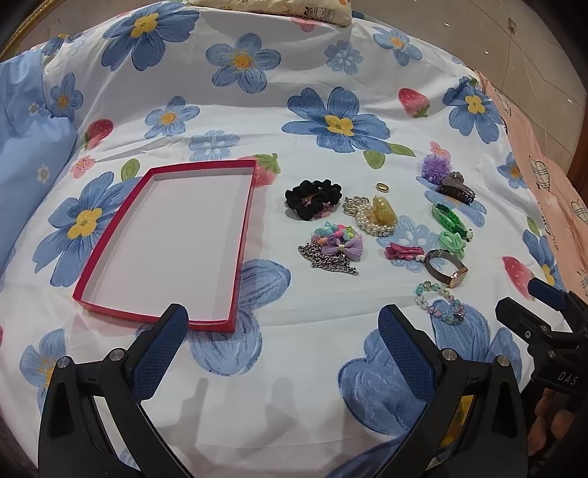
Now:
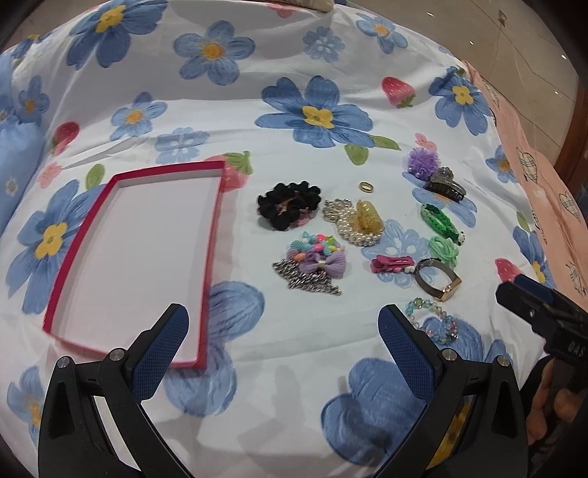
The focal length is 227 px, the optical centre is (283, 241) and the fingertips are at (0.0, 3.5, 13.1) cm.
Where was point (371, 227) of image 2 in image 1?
[385, 219]
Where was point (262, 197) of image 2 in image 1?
[290, 191]
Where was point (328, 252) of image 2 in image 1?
[347, 238]
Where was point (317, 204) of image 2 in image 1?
[338, 199]
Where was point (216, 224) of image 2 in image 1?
[248, 214]
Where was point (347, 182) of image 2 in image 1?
[364, 183]
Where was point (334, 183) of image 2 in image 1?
[353, 183]
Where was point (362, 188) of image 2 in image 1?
[378, 188]
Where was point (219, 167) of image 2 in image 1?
[251, 166]
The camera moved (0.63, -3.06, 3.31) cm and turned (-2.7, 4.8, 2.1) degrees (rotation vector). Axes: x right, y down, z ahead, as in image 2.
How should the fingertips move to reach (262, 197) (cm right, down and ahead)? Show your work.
Same point in image 1: (290, 191)
Lens distortion: small
Corrected for the turn = (290, 191) rotated by (2.7, -4.8, -2.1) degrees = (269, 180)
Parallax in y = 180 − 197 = -17 px
Pixels from centre = 180 − 241 = -61 px
Depth = (focal length × move down − pixels from centre × move ahead) ÷ parallax = (227 × (-3.06) − (-61) × 3.31) ÷ (-17) = (-694.62 − (-201.91)) ÷ (-17) = -492.71 ÷ (-17) = 29.0 cm
Right of the camera = (x − centre x) × depth ÷ focal length = (262 − 283) × 29.0 ÷ 227 = -2.7 cm
Down from the camera = (y − centre y) × depth ÷ focal length = (197 − 241) × 29.0 ÷ 227 = -5.6 cm
From the fingertips = (right, down, depth) − fingertips = (-2.7, -5.6, 29.0) − (0.0, 3.5, 13.1) = (-2.7, -9.1, 15.9) cm
Would closing now pinch that exact spot? no
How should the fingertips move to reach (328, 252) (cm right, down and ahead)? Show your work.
Same point in image 1: (347, 238)
Lens distortion: small
Corrected for the turn = (347, 238) rotated by (2.7, -4.8, -2.1) degrees = (327, 225)
Parallax in y = 225 − 252 = -27 px
Pixels from centre = 225 − 241 = -16 px
Depth = (focal length × move down − pixels from centre × move ahead) ÷ parallax = (227 × (-3.06) − (-16) × 3.31) ÷ (-27) = (-694.62 − (-52.96)) ÷ (-27) = -641.66 ÷ (-27) = 23.8 cm
Right of the camera = (x − centre x) × depth ÷ focal length = (328 − 283) × 23.8 ÷ 227 = 4.7 cm
Down from the camera = (y − centre y) × depth ÷ focal length = (252 − 241) × 23.8 ÷ 227 = 1.2 cm
From the fingertips = (right, down, depth) − fingertips = (4.7, 1.2, 23.8) − (0.0, 3.5, 13.1) = (4.7, -2.3, 10.7) cm
Would closing now pinch that exact spot? no
